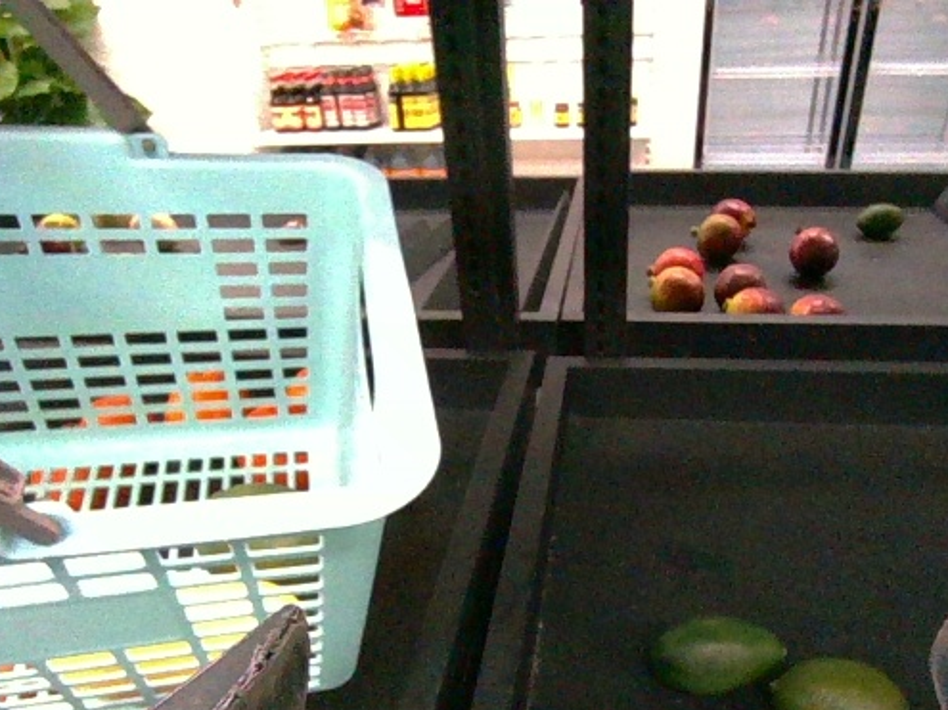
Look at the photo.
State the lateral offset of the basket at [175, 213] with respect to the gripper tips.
Left by 226mm
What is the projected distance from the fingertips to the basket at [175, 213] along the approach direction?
368mm
